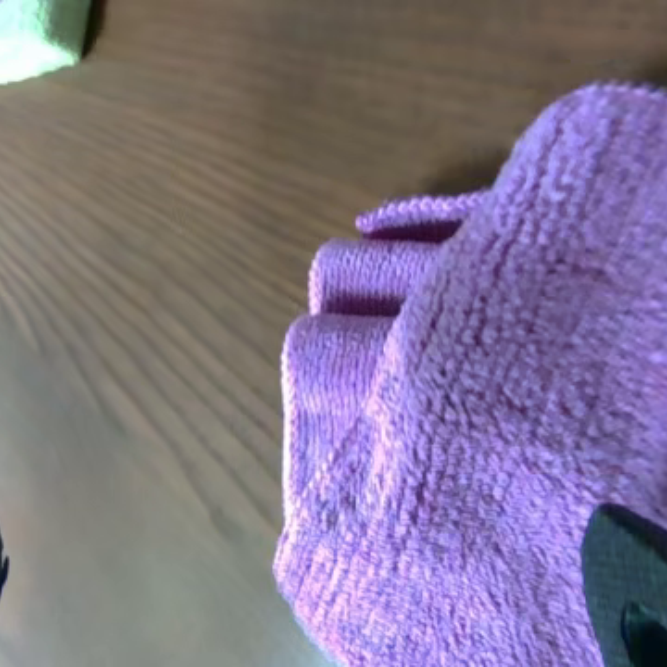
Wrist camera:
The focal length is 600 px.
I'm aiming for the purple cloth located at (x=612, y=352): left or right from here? right
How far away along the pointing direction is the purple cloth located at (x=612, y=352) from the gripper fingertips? 3.5 centimetres
